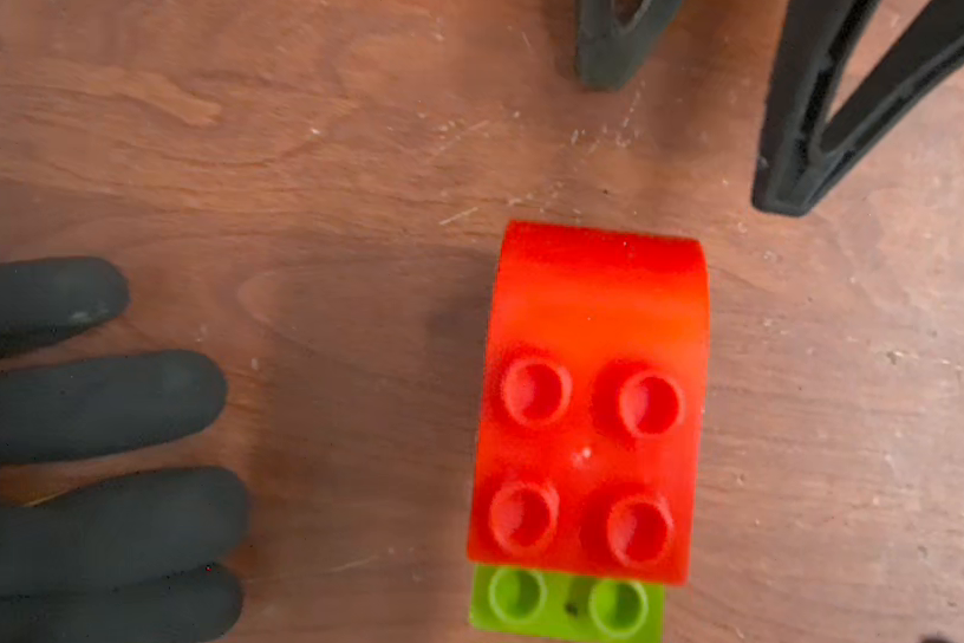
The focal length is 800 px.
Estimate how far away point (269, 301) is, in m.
0.216
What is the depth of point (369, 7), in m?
0.223
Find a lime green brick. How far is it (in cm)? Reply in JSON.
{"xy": [534, 603], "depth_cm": 13.1}
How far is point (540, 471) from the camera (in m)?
0.121
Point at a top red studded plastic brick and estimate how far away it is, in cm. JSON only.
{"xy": [597, 298], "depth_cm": 12.3}
